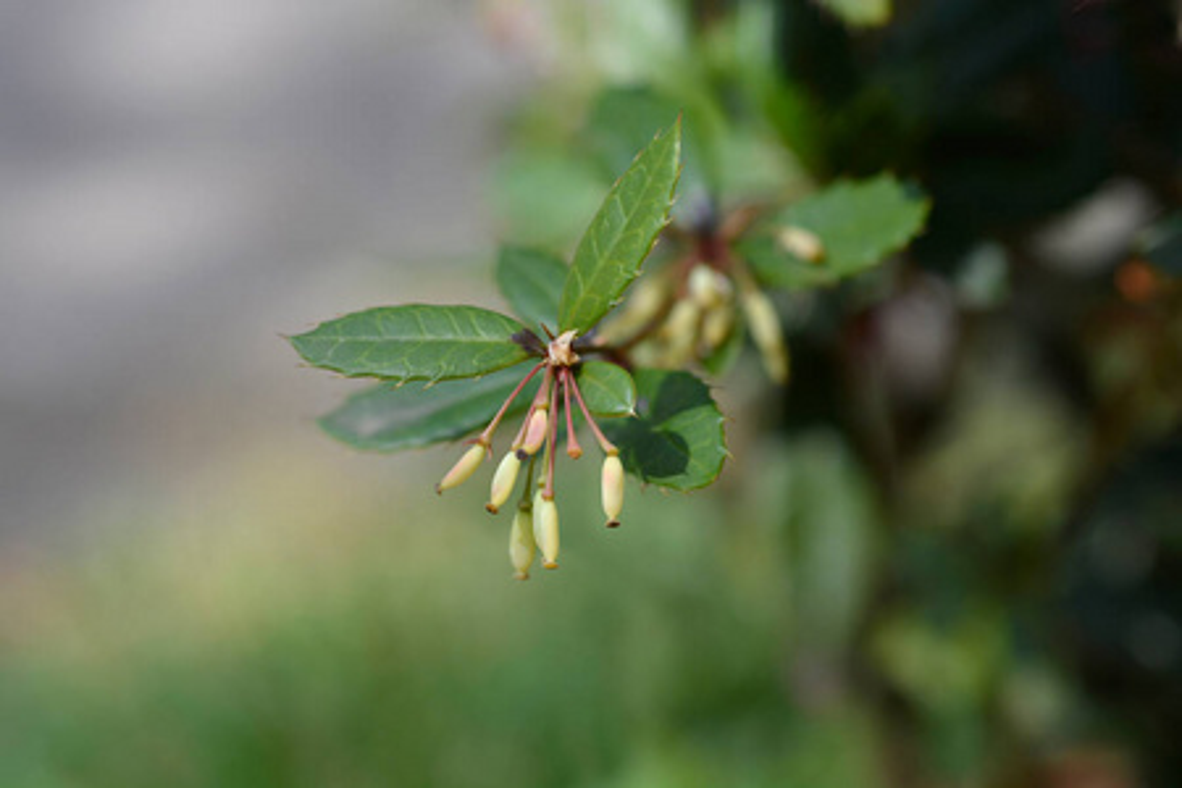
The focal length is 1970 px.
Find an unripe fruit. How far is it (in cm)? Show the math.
Position in the image: (768, 334)
Edge pixels: (752, 290), (784, 382)
Size in the image = √((784 - 752)² + (382 - 290)²) = 97 px
Real size ≈ 1.3 cm
Depth = focal length × real size / size in the image = 1970 × 1.3 / 97 = 26.4 cm
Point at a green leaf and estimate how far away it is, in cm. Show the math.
Position in the image: (413, 342)
Edge pixels: (292, 345), (516, 342)
Size in the image = √((516 - 292)² + (345 - 342)²) = 224 px
Real size ≈ 2.5 cm
Depth = focal length × real size / size in the image = 1970 × 2.5 / 224 = 22.0 cm
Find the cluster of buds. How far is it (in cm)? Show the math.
Position in the image: (545, 447)
Edge pixels: (521, 579), (563, 334)
Size in the image = √((563 - 521)² + (579 - 334)²) = 249 px
Real size ≈ 2.8 cm
Depth = focal length × real size / size in the image = 1970 × 2.8 / 249 = 22.2 cm
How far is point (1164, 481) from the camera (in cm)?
34.7
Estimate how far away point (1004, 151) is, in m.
0.298
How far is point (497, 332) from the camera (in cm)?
21.9
